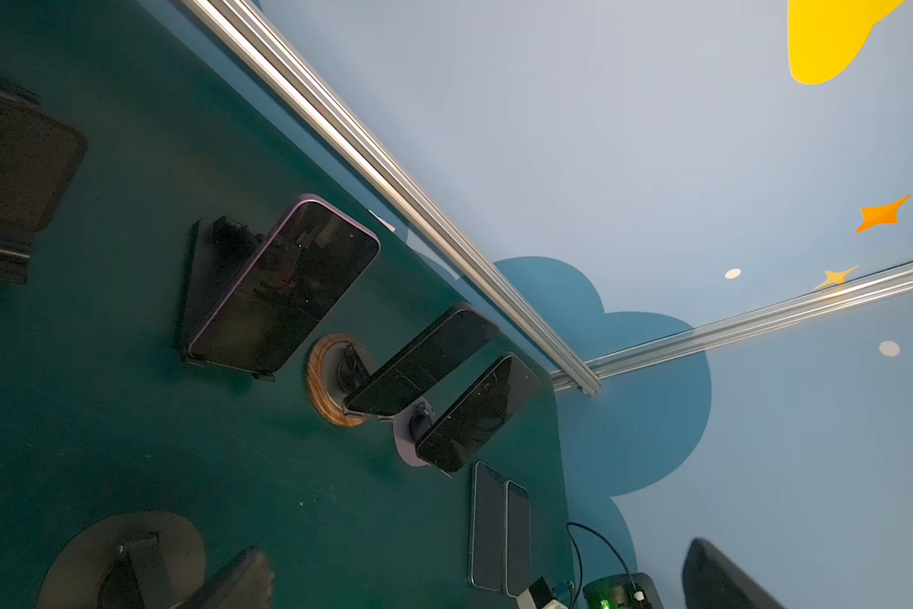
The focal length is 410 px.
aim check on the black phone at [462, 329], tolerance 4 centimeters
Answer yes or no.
no
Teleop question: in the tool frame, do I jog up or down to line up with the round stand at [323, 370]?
down
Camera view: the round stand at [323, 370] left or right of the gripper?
left
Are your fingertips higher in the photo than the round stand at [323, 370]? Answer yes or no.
no
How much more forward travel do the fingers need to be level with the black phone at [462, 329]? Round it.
25 centimeters
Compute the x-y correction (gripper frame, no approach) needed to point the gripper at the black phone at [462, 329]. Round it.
left 1 centimeter, down 7 centimeters
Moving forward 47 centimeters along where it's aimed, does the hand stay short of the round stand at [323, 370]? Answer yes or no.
no
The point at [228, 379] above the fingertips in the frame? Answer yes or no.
yes
